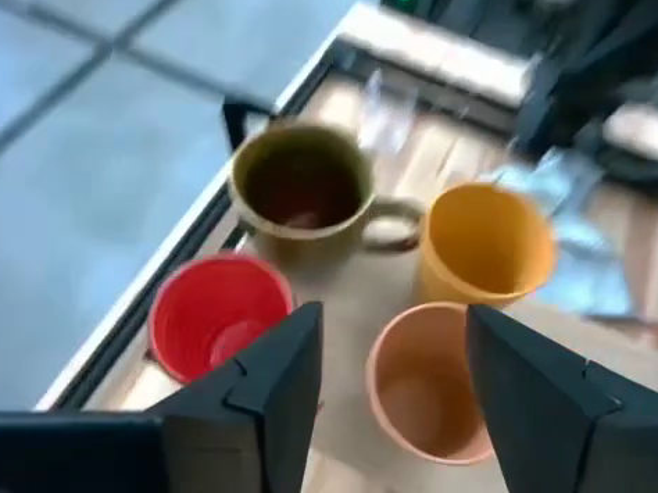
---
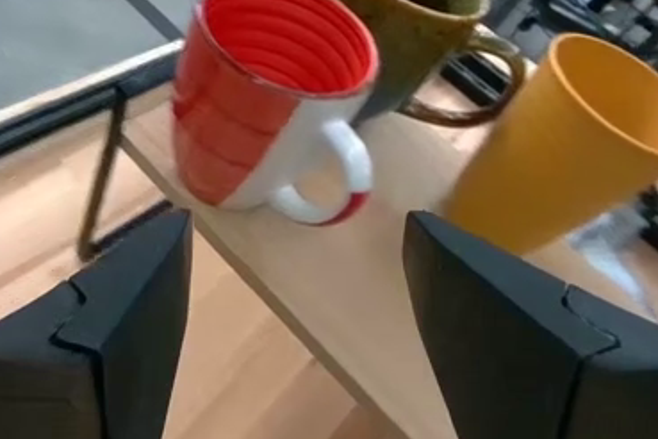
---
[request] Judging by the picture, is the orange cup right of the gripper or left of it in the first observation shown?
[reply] right
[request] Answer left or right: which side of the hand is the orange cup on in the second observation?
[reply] right
